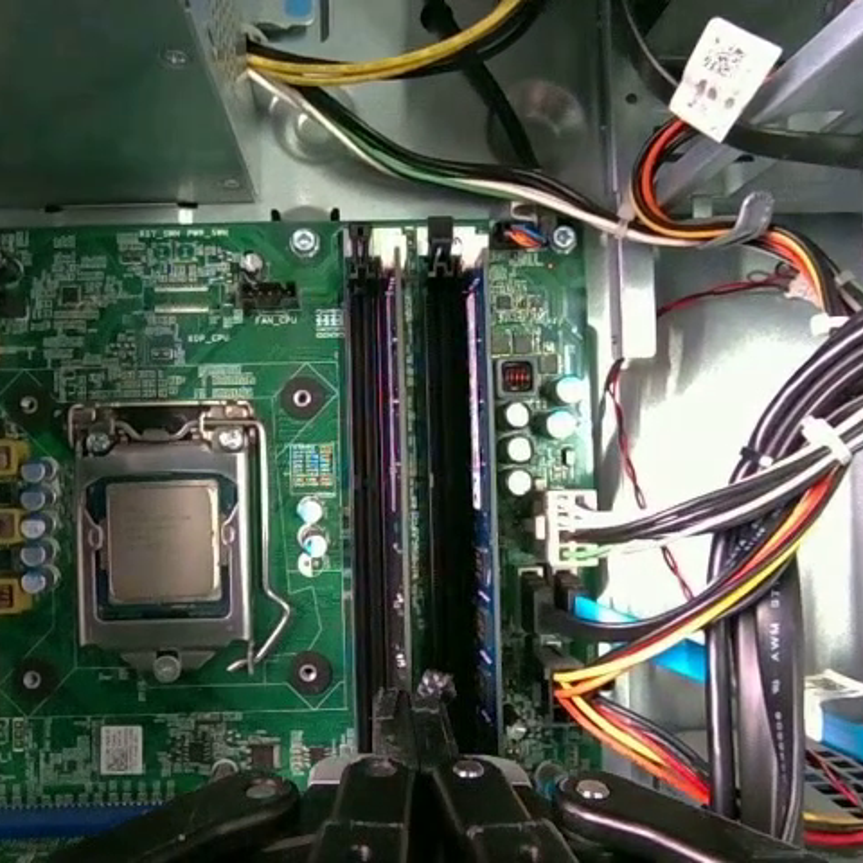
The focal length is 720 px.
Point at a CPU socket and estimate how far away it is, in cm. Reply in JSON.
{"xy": [166, 495], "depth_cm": 19.0}
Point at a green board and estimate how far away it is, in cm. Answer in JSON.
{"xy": [130, 315], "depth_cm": 19.8}
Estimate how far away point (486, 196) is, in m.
0.204
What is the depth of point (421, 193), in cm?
20.8
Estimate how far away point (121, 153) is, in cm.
17.5
